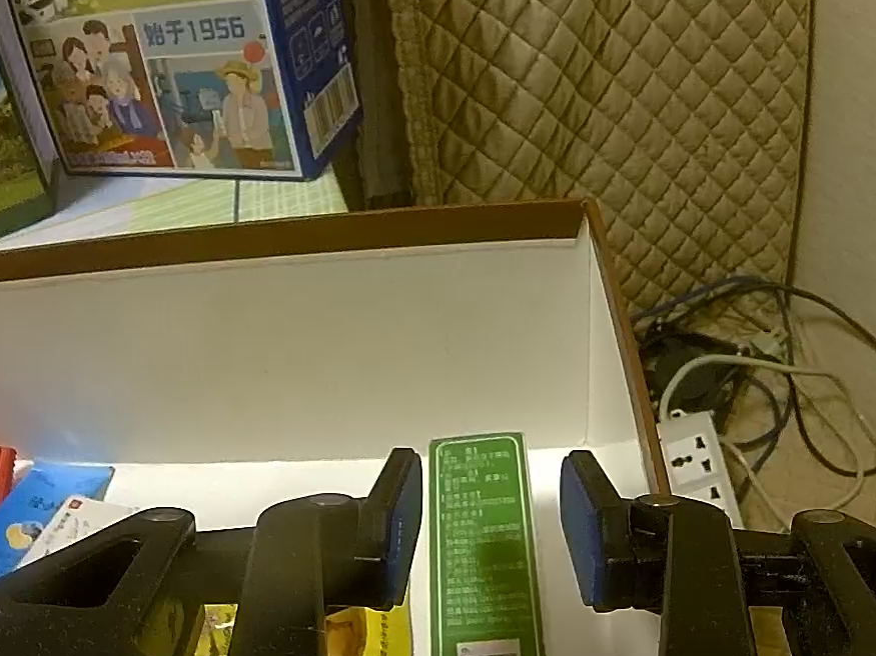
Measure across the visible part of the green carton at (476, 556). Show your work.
Real span ≈ 2.9 cm
Opposite edges: (430, 561), (534, 551)
Span in the image = √((534 − 430)² + (561 − 551)²) = 104 px
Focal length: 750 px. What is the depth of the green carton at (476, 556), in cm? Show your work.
Distance = focal length × real span / span in the image = 750 × 2.9 / 104 = 20.9 cm
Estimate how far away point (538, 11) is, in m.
0.547
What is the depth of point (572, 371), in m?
0.265
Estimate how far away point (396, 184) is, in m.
0.598
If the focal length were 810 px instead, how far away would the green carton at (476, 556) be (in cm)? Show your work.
Distance = focal length × real span / span in the image = 810 × 2.9 / 104 = 22.6 cm
